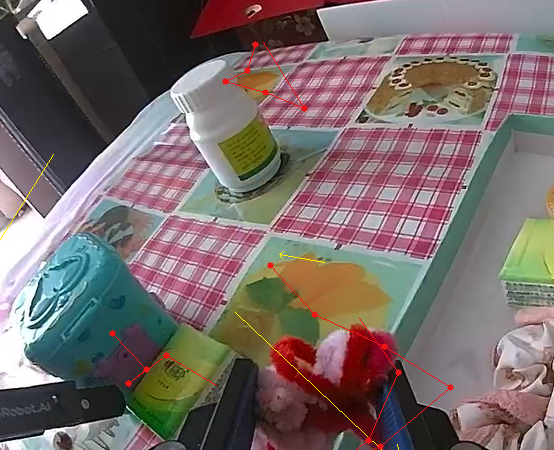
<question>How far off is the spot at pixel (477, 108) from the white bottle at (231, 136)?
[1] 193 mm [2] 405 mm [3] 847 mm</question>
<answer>[1] 193 mm</answer>
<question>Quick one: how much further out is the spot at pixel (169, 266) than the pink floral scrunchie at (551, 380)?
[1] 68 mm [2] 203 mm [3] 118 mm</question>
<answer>[2] 203 mm</answer>
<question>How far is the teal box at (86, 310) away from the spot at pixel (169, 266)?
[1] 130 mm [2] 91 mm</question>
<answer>[1] 130 mm</answer>
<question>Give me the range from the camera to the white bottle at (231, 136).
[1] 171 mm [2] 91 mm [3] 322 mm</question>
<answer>[3] 322 mm</answer>
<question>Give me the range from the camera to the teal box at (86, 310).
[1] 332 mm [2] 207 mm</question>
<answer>[2] 207 mm</answer>
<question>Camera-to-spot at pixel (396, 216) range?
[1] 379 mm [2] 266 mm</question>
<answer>[2] 266 mm</answer>
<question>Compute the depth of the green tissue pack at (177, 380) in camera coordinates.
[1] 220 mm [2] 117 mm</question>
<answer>[1] 220 mm</answer>
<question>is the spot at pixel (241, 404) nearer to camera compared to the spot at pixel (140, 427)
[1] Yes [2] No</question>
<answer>[1] Yes</answer>
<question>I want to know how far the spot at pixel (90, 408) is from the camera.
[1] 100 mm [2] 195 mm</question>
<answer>[2] 195 mm</answer>
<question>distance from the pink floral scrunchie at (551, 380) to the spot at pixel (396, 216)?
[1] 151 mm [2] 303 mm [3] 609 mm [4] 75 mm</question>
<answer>[1] 151 mm</answer>
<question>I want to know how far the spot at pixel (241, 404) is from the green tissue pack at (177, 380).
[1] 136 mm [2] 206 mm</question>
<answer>[1] 136 mm</answer>
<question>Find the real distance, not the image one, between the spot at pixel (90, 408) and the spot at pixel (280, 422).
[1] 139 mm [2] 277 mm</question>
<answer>[1] 139 mm</answer>
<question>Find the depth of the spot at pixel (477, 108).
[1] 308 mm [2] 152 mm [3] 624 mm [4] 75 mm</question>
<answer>[1] 308 mm</answer>
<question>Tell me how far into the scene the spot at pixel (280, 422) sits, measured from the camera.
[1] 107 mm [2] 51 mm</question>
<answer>[1] 107 mm</answer>
